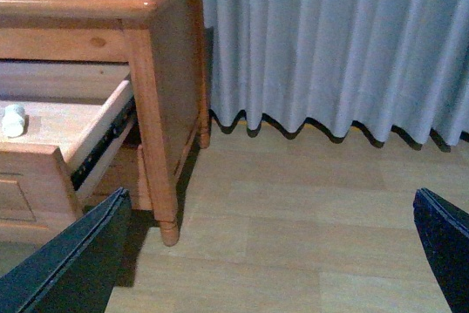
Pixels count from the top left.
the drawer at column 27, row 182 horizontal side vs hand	left
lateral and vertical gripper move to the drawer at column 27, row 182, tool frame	left 21.8 cm and down 14.9 cm
